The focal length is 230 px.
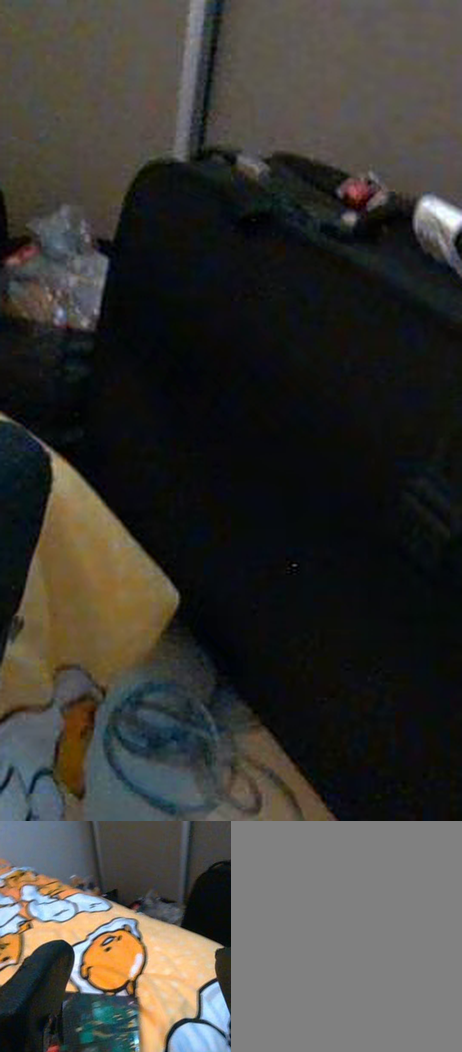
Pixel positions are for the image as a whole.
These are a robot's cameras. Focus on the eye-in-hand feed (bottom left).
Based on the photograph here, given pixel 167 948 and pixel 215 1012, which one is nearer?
pixel 215 1012

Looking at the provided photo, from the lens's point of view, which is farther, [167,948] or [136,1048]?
[167,948]

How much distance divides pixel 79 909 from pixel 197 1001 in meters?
0.35

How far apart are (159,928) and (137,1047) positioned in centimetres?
25.1

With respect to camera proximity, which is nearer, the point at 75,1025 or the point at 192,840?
the point at 75,1025

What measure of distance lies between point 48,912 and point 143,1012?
14.25 inches

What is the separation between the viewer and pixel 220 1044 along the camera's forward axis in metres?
0.27

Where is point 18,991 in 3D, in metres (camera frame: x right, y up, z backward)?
(-0.026, -0.015, -0.063)

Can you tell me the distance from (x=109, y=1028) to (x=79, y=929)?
24.0cm

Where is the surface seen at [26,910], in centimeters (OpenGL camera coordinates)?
(-22.1, 6.4, -57.6)

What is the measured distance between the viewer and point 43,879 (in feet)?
2.48

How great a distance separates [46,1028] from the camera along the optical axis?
0.237 ft

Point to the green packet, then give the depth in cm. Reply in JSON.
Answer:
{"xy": [101, 1032], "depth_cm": 27.0}

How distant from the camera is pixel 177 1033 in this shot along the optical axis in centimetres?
26.7

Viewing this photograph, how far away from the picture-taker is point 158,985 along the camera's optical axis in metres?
0.32

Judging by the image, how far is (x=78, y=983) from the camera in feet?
1.12

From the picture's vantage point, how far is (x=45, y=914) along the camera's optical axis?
0.54 m

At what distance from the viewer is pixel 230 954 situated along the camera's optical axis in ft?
0.29
